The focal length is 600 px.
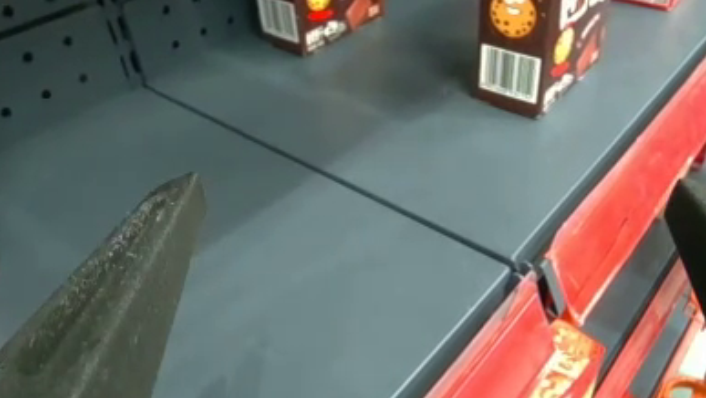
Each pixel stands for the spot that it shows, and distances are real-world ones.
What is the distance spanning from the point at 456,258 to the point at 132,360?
0.20m

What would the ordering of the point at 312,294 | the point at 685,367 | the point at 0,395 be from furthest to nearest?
the point at 685,367 > the point at 312,294 > the point at 0,395

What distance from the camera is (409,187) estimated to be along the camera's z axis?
30.9 centimetres

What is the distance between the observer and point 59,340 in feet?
0.27

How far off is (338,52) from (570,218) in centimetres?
21.5

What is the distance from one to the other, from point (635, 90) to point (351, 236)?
0.712 ft

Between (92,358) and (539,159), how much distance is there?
280mm

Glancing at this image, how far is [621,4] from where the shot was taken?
1.560 feet

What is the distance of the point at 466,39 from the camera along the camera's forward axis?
437 mm

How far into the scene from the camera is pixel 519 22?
12.79 inches

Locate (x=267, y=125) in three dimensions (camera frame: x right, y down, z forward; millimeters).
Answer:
(-49, -43, 363)

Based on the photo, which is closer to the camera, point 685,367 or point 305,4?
point 305,4

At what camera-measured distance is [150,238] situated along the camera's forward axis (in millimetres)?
103

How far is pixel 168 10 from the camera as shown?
0.41 meters

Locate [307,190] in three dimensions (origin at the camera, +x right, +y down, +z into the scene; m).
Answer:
(-0.022, -0.004, 0.313)

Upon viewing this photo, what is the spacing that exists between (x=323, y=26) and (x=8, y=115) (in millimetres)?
205

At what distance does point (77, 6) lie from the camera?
0.37 metres

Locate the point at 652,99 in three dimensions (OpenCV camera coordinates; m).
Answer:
(0.186, -0.061, 0.362)

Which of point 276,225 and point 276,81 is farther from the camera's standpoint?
point 276,81

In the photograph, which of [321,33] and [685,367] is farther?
[685,367]

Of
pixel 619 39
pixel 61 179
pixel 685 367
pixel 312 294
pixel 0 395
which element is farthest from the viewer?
pixel 685 367

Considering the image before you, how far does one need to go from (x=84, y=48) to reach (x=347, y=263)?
223mm

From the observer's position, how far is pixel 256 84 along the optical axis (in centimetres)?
40.1
